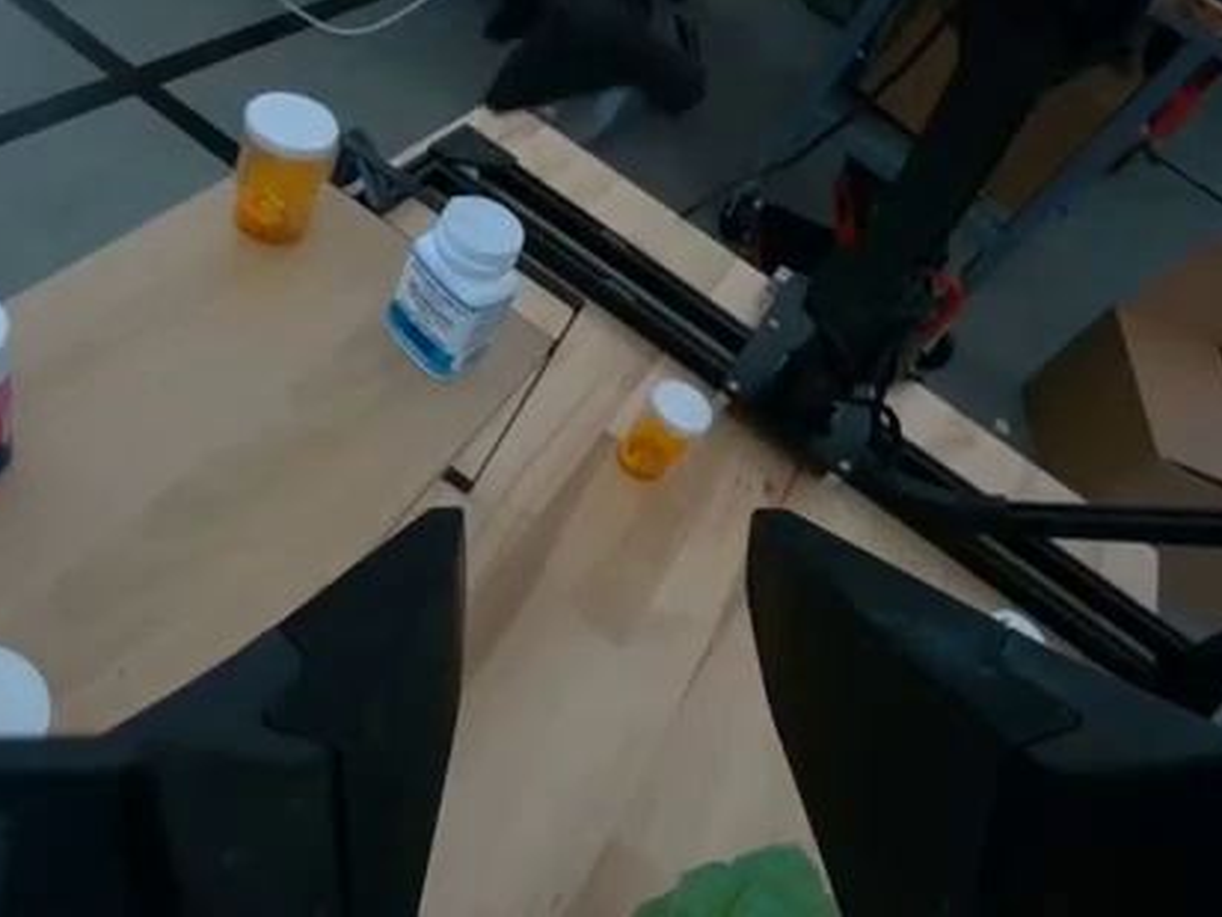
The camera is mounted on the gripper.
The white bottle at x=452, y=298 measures 2.0 inches across.
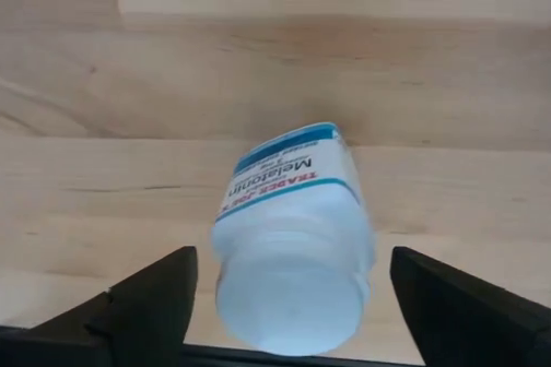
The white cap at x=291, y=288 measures 1.4 inches across.
